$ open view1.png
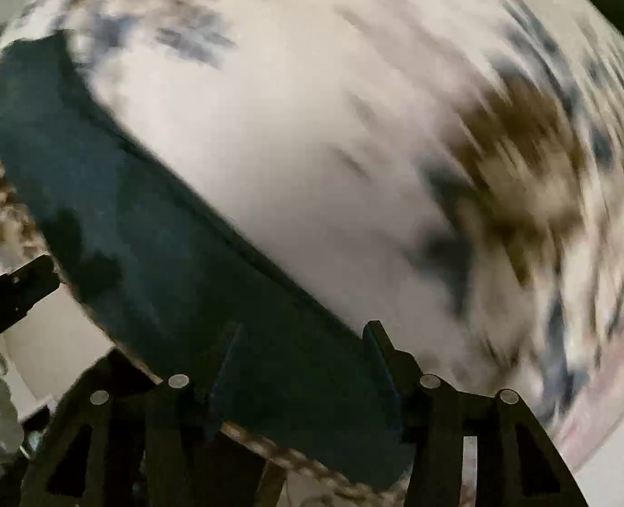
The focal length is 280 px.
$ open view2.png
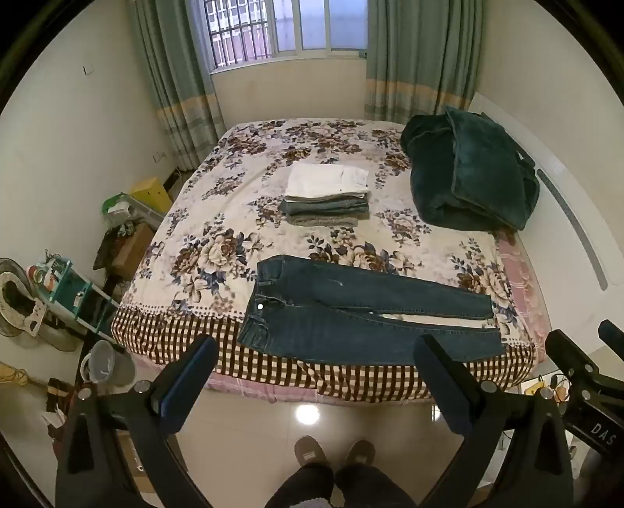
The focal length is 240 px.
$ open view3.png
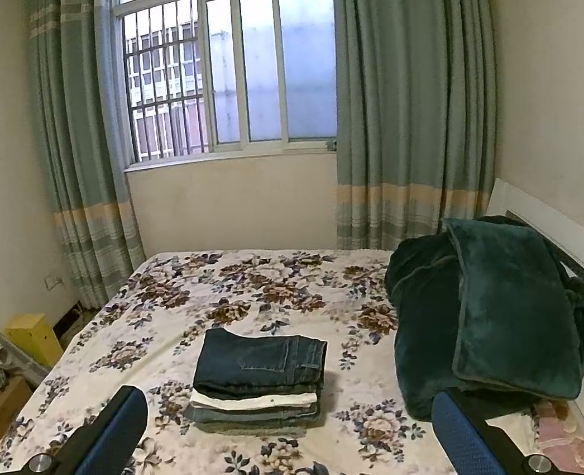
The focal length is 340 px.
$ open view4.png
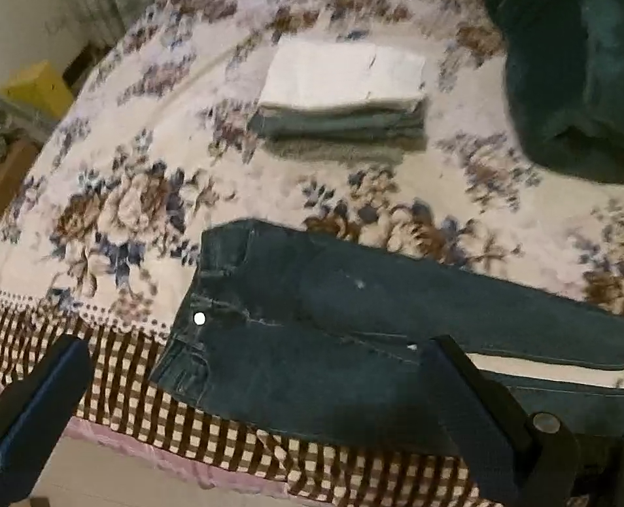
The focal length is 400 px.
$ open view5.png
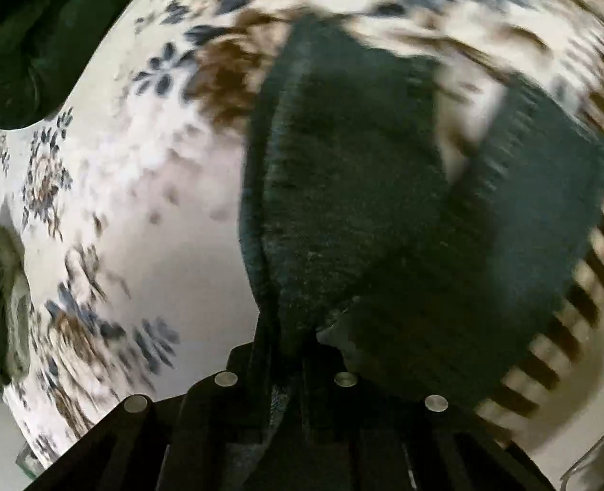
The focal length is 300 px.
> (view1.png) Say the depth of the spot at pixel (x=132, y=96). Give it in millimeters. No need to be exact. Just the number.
188
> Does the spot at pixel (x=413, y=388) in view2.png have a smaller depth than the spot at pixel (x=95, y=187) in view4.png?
Yep.
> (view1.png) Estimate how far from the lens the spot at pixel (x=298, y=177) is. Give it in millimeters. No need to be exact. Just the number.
183
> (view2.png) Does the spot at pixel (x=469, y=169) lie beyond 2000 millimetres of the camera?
Nope.
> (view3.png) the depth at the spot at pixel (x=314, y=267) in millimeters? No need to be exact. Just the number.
1737
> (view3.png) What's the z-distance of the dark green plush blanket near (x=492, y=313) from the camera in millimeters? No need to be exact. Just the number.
840
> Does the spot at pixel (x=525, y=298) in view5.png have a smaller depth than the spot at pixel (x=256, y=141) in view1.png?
Yep.
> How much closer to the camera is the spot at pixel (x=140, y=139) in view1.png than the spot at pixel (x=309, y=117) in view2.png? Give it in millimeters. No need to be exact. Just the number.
1559
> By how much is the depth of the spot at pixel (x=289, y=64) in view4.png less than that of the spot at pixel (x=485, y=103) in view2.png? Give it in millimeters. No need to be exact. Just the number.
366
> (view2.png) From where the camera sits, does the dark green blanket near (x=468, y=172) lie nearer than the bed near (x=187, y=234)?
Yep.
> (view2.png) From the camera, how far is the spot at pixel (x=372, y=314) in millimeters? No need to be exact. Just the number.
698
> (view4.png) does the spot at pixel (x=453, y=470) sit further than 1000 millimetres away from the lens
Nope.
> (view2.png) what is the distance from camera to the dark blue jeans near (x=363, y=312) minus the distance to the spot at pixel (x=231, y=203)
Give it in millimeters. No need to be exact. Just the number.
-332
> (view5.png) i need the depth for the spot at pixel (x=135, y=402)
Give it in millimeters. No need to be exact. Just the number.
59
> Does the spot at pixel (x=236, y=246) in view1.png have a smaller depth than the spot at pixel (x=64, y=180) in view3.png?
Yep.
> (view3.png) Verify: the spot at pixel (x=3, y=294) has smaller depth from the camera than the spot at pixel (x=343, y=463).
Nope.
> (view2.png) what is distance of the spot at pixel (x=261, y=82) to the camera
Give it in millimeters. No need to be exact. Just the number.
1503
